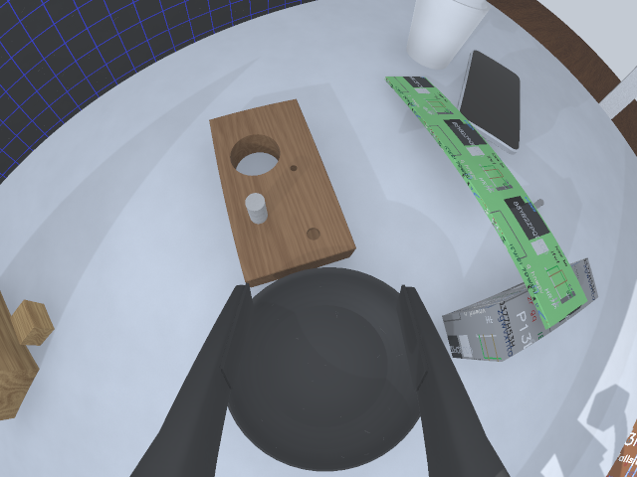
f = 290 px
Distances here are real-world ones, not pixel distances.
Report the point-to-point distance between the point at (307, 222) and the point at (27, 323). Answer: approx. 215 mm
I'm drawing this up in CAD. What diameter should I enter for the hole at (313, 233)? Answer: approx. 8 mm
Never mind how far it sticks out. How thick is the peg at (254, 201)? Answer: approx. 10 mm
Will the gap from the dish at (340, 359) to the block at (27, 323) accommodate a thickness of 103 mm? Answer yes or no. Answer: yes
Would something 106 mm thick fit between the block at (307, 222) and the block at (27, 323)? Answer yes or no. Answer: yes
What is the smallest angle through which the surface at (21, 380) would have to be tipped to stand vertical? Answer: approx. 0°
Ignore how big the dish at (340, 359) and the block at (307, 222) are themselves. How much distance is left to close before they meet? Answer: approx. 5 mm
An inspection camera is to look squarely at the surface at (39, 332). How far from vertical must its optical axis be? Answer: approx. 89°
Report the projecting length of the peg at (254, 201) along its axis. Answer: approx. 19 mm
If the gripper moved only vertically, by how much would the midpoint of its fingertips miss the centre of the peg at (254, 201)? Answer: approx. 62 mm
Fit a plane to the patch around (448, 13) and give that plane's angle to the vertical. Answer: approx. 7°
